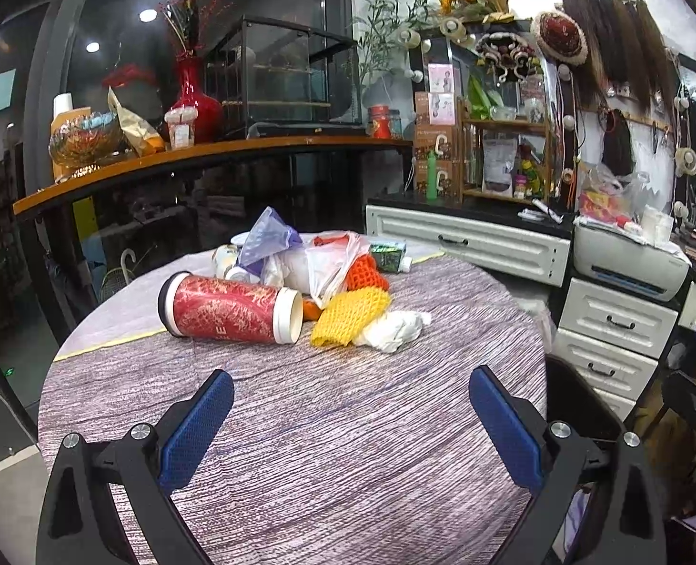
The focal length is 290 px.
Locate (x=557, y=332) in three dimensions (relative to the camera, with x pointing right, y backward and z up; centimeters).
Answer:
(69.3, -77.9, -16.2)

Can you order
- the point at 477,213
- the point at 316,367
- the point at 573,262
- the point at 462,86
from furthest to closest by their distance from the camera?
1. the point at 462,86
2. the point at 477,213
3. the point at 573,262
4. the point at 316,367

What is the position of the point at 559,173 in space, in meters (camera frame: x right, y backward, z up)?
(0.822, -0.865, 0.430)

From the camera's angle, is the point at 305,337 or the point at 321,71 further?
the point at 321,71

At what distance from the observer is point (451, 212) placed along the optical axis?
3.104ft

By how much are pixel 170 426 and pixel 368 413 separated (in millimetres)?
198

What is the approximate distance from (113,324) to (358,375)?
1.416 feet

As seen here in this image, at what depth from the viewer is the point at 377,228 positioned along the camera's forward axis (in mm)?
1180

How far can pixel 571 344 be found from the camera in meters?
0.747

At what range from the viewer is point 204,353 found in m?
0.324

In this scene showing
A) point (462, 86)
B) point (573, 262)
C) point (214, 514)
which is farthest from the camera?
point (462, 86)

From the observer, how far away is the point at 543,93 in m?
0.788

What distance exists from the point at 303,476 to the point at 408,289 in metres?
0.329

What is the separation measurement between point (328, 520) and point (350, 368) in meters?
0.167

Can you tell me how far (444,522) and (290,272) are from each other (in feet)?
1.206

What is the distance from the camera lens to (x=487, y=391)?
91 millimetres

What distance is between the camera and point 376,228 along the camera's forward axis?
46.65 inches

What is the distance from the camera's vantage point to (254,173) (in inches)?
77.17

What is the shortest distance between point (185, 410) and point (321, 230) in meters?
1.889

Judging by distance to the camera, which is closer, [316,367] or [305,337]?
[316,367]

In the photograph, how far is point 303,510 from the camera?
153 millimetres

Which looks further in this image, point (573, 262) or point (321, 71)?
point (321, 71)

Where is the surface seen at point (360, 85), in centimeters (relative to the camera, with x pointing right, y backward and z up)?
(6.7, -133.8, 108.1)
